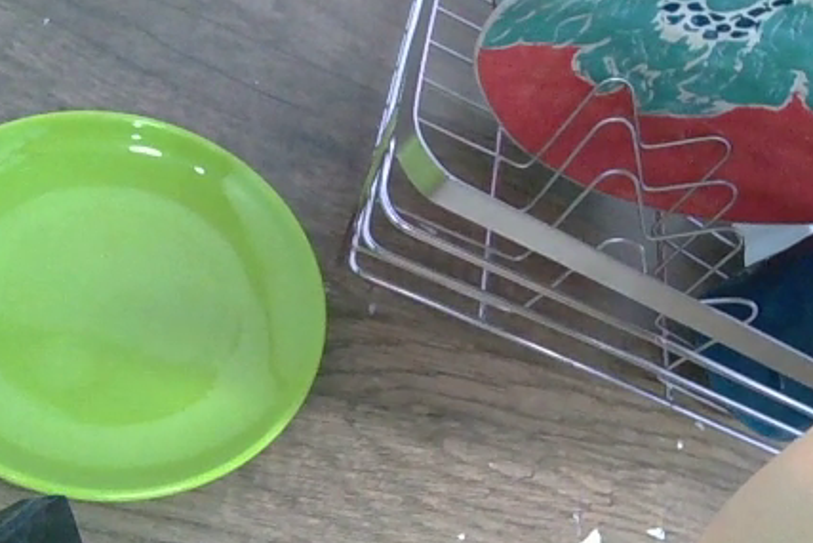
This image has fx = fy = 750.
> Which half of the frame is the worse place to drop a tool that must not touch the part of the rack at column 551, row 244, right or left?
right
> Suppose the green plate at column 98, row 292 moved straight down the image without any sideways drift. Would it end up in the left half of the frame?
yes
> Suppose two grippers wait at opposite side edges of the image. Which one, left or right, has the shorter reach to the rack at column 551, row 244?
right
